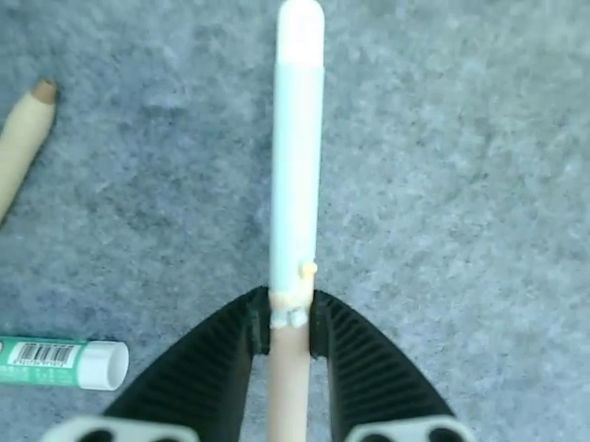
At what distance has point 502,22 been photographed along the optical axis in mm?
112

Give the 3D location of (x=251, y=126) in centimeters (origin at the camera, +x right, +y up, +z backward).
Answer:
(-1.7, 3.0, -13.0)

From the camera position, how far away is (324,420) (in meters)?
0.200

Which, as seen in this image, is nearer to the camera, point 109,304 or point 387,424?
point 387,424

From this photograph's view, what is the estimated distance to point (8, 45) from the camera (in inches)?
4.84

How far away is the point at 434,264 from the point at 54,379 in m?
0.158

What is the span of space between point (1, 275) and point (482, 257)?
0.187 meters

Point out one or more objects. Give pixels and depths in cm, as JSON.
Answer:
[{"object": "pale pen", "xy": [300, 139], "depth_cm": 10.5}]

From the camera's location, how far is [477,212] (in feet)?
0.459

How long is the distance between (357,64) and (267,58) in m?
0.026

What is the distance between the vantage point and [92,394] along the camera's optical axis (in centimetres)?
20.3

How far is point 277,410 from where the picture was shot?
13.1 cm

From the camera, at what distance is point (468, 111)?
12.4 centimetres

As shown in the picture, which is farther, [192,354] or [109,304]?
[109,304]

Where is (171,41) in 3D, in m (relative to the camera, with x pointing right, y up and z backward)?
(-0.039, 0.052, -0.120)

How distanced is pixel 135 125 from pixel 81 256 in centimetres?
6.1

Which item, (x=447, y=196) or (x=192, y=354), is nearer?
(x=192, y=354)

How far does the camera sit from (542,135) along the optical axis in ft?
0.413
